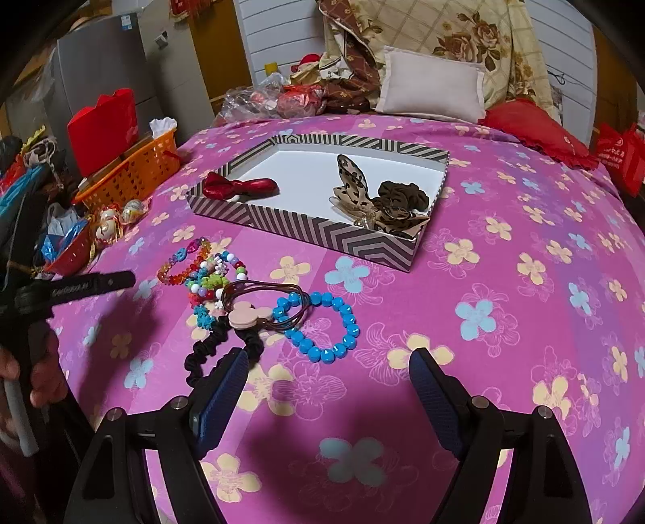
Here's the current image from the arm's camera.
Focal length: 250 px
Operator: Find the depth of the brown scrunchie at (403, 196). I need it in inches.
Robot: The depth is 9.3 inches.
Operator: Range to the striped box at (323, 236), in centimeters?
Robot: About 22.7 centimeters from the camera.
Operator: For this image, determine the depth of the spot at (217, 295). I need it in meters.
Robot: 0.205 meters, roughly.
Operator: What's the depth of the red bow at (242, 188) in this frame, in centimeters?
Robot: 30.5 centimeters, roughly.
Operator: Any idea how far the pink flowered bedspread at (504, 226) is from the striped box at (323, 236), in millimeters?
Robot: About 215 millimeters apart.
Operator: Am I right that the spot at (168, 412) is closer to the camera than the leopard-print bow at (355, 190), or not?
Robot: Yes.
